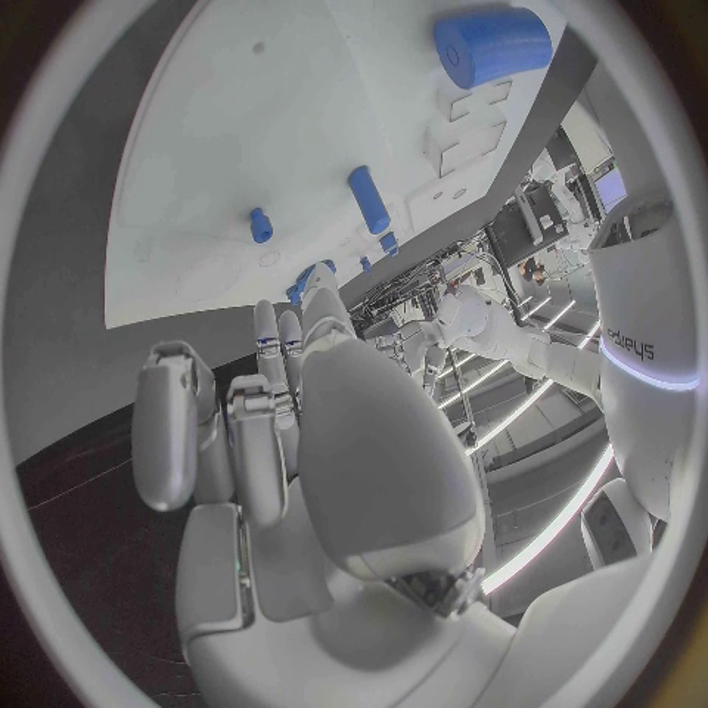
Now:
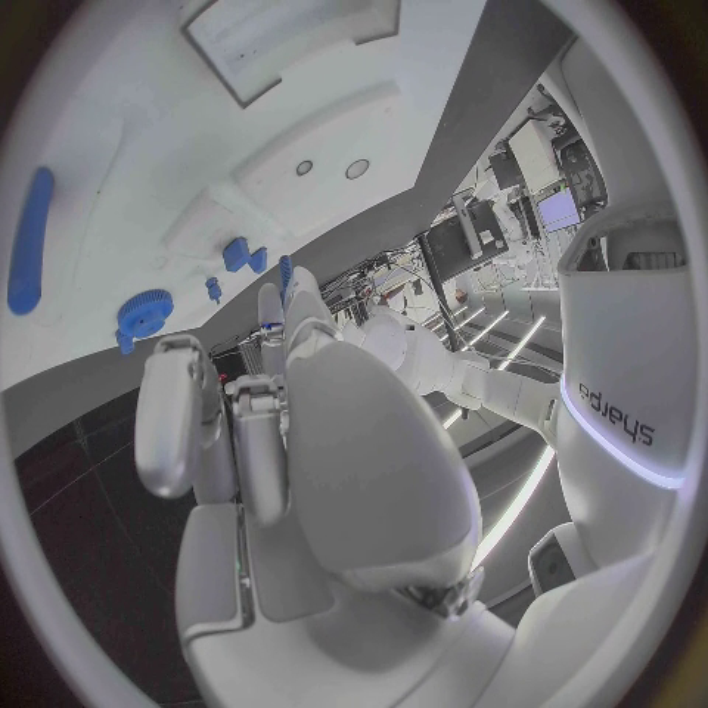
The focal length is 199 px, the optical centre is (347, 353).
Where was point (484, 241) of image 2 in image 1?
[544, 226]
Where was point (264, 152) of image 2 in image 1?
[425, 189]
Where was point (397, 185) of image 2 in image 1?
[477, 196]
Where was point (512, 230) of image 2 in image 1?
[573, 212]
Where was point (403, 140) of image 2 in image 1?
[485, 174]
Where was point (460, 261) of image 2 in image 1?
[523, 247]
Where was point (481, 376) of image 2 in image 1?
[544, 349]
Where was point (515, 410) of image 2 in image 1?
[572, 377]
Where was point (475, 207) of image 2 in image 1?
[534, 192]
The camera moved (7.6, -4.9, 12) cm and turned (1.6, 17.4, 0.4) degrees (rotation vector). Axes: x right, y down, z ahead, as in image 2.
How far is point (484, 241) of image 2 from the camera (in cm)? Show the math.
Same point in image 1: (544, 226)
Lens distortion: too large to triangulate
Depth by eye: about 104.6 cm
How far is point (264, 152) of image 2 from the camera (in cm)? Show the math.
Same point in image 1: (425, 189)
Lens distortion: too large to triangulate
Depth by eye: about 8.9 cm
